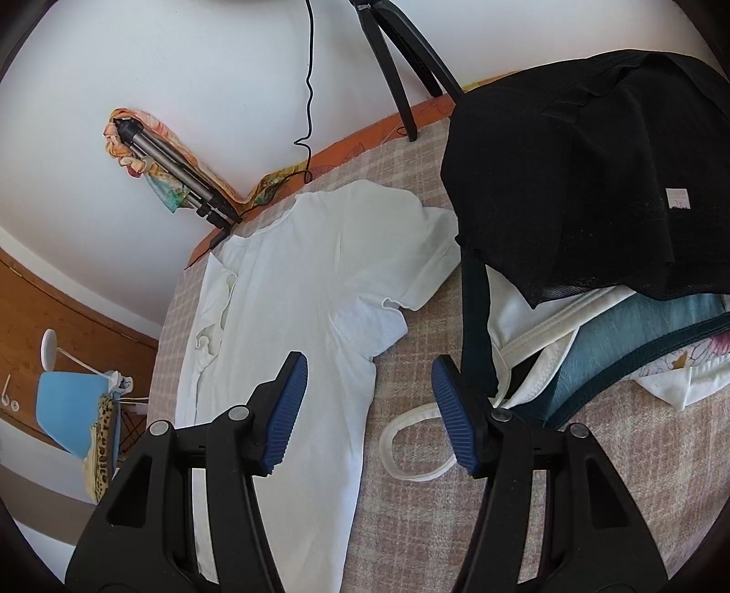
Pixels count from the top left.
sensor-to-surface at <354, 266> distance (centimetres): 21.6
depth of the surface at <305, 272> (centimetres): 25.6
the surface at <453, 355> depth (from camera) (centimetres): 16.1
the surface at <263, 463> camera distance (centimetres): 6.2
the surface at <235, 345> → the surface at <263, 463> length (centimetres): 24.1
